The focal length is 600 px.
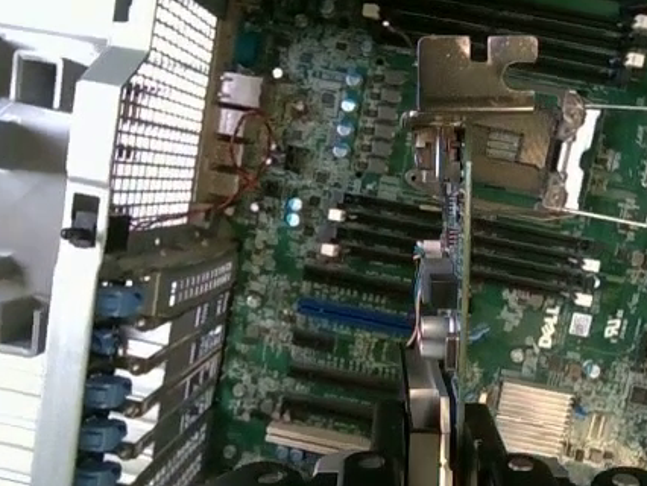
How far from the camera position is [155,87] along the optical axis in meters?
0.27

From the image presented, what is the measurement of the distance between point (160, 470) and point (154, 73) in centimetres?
19.4

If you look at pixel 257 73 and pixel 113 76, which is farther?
pixel 257 73

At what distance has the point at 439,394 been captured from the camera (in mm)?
142

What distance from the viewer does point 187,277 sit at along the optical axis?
29.7cm

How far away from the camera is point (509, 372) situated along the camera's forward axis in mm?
349

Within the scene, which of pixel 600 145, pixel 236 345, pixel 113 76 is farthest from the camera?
pixel 236 345

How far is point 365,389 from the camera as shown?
36.2cm

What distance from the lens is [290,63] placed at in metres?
0.36

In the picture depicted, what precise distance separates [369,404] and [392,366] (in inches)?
1.11

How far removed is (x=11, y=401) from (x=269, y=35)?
30.3 cm

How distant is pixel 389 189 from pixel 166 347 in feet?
0.50

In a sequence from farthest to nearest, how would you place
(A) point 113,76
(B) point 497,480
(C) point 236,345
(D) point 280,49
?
(C) point 236,345, (D) point 280,49, (A) point 113,76, (B) point 497,480

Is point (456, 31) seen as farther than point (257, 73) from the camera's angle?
No

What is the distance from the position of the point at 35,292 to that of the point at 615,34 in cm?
39.3

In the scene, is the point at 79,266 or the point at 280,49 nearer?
the point at 79,266

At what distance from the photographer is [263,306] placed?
37.5 centimetres

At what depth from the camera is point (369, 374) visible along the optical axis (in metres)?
0.36

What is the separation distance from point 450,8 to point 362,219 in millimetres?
130

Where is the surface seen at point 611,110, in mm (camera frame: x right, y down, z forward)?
(163, -75, 324)

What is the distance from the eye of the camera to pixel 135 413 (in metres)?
0.28

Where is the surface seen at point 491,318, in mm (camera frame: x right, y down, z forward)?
(100, 45, 348)

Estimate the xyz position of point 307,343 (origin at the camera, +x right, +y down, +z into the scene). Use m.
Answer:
(-0.009, 0.061, 0.363)
